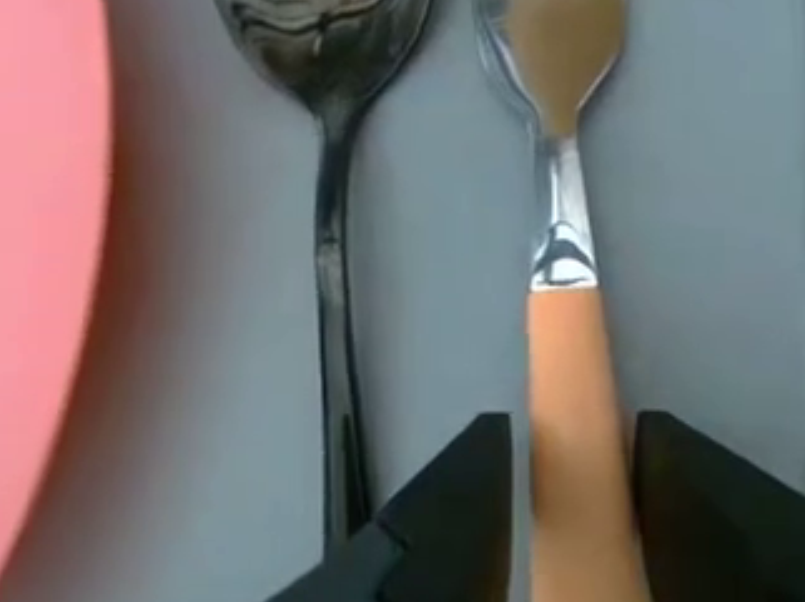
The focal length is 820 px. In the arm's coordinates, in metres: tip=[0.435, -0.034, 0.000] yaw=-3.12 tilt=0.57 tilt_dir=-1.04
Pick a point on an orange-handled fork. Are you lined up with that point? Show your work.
Orange-handled fork: pixel (560, 3)
Going straight down, the gripper lands at: (584, 442)
Error right in the image ≈ -0.004 m
Error up in the image ≈ 0.065 m
Image right, in the arm's axes = (cos(yaw), sin(yaw)) = (cos(-3.12), sin(-3.12)) = (-1.000, -0.022)
Image up, in the arm's axes = (-sin(yaw), cos(yaw)) = (0.022, -1.000)
Move = error right × image right + error up × image up = -0.004 × (-1.000, -0.022) + 0.065 × (0.022, -1.000) = (0.005, -0.065) m
New position = tip + move = (0.435, -0.034) + (0.005, -0.065) = (0.440, -0.099) m
Distance to move = √(0.005² + (-0.065)²) = 0.065 m
Lined up (within 0.02 m)? 0.065 ≥ 0.02, so no
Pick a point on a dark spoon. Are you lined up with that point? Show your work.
Dark spoon: pixel (322, 3)
Going straight down, the gripper lands at: (584, 442)
Error right in the image ≈ -0.041 m
Error up in the image ≈ 0.068 m
Image right, in the arm's axes = (cos(yaw), sin(yaw)) = (cos(-3.12), sin(-3.12)) = (-1.000, -0.022)
Image up, in the arm's axes = (-sin(yaw), cos(yaw)) = (0.022, -1.000)
Move = error right × image right + error up × image up = -0.041 × (-1.000, -0.022) + 0.068 × (0.022, -1.000) = (0.042, -0.067) m
New position = tip + move = (0.435, -0.034) + (0.042, -0.067) = (0.477, -0.101) m
Distance to move = √(0.042² + (-0.067)²) = 0.079 m
Lined up (within 0.02 m)? 0.079 ≥ 0.02, so no
